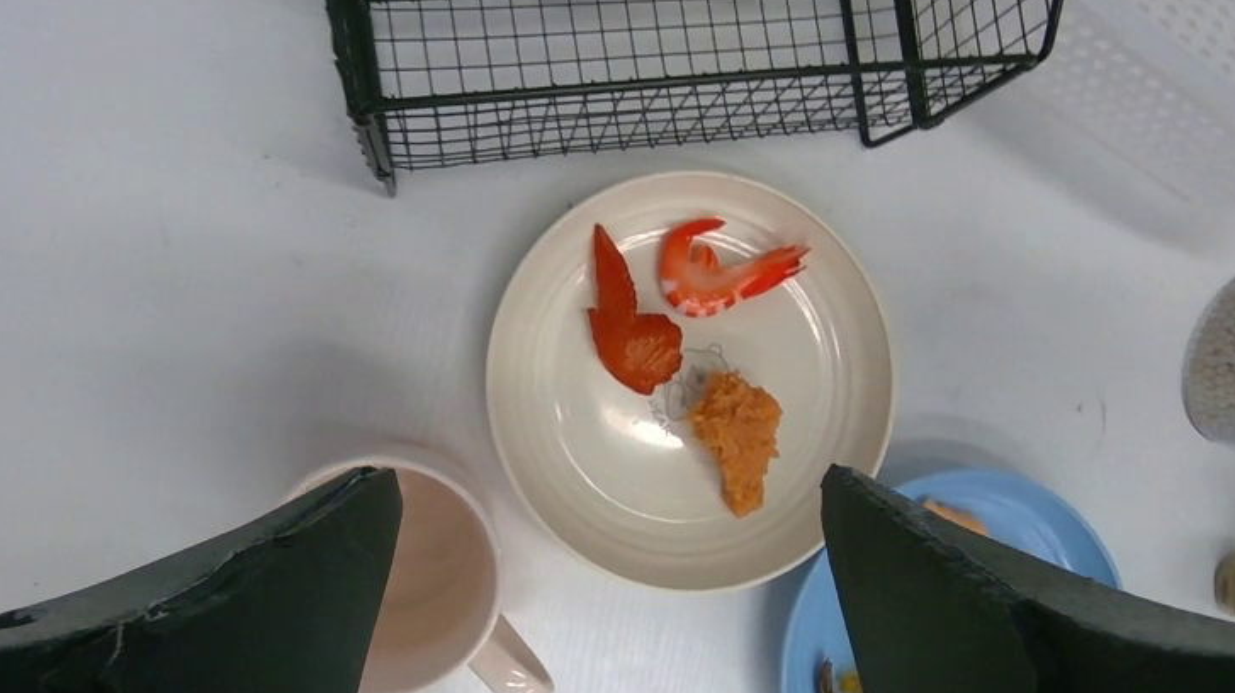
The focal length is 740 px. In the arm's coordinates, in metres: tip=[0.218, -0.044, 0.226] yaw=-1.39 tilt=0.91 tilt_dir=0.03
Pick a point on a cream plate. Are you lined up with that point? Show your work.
Cream plate: at (612, 469)
Going straight down, the gripper lands at: (530, 441)
Offset right in the picture ≈ 0.040 m
Offset up in the picture ≈ -0.014 m
Picture right, in the arm's axes = (cos(yaw), sin(yaw)) = (cos(-1.39), sin(-1.39)) = (0.180, -0.984)
Picture up, in the arm's axes = (-sin(yaw), cos(yaw)) = (0.984, 0.180)
Move = offset right × picture right + offset up × picture up = 0.040 × (0.180, -0.984) + (-0.014) × (0.984, 0.180) = (-0.007, -0.042) m
Goal = tip + move = (0.218, -0.044) + (-0.007, -0.042) = (0.211, -0.086) m
Distance to move = √((-0.007)² + (-0.042)²) = 0.043 m
Lined up (within 0.02 m)? 0.043 ≥ 0.02, so no
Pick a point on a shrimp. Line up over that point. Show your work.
Shrimp: at (702, 284)
Going straight down, the gripper lands at: (530, 441)
Offset right in the picture ≈ 0.082 m
Offset up in the picture ≈ 0.076 m
Picture right, in the arm's axes = (cos(yaw), sin(yaw)) = (cos(-1.39), sin(-1.39)) = (0.180, -0.984)
Picture up, in the arm's axes = (-sin(yaw), cos(yaw)) = (0.984, 0.180)
Move = offset right × picture right + offset up × picture up = 0.082 × (0.180, -0.984) + 0.076 × (0.984, 0.180) = (0.090, -0.067) m
Goal = tip + move = (0.218, -0.044) + (0.090, -0.067) = (0.308, -0.111) m
Distance to move = √(0.090² + (-0.067)²) = 0.112 m
Lined up to begin with (within 0.02 m)? 0.112 ≥ 0.02, so no
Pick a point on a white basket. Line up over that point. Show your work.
White basket: at (1183, 72)
Going straight down, the gripper lands at: (530, 441)
Offset right in the picture ≈ 0.258 m
Offset up in the picture ≈ 0.155 m
Picture right, in the arm's axes = (cos(yaw), sin(yaw)) = (cos(-1.39), sin(-1.39)) = (0.180, -0.984)
Picture up, in the arm's axes = (-sin(yaw), cos(yaw)) = (0.984, 0.180)
Move = offset right × picture right + offset up × picture up = 0.258 × (0.180, -0.984) + 0.155 × (0.984, 0.180) = (0.199, -0.226) m
Goal = tip + move = (0.218, -0.044) + (0.199, -0.226) = (0.417, -0.270) m
Distance to move = √(0.199² + (-0.226)²) = 0.301 m
Lined up to begin with (within 0.02 m)? 0.301 ≥ 0.02, so no
